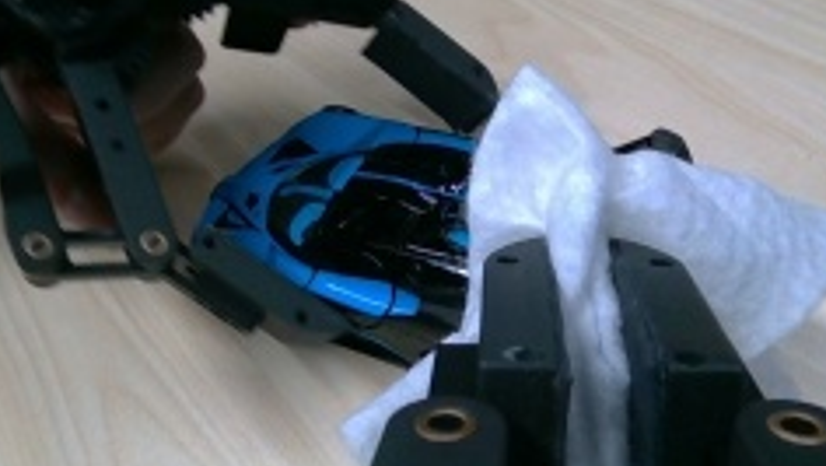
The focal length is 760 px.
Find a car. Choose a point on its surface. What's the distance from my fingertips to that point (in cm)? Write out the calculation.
Where the fingertips would meet: pixel (558, 303), depth ≈ 11.2 cm
Car: pixel (337, 208), depth ≈ 20.7 cm
Ahead = object depth − fingertip depth = 20.7 − 11.2 = 9.5 cm
Right of the fingertips ≈ -5.2 cm
Down from the fingertips ≈ -1.9 cm
Total distance = √(ahead² + right² + down²) = √(9.5² + (-5.2)² + (-1.9)²) = 11.0 cm
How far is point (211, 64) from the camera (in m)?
0.318
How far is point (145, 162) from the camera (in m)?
0.174
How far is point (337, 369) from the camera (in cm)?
20.3
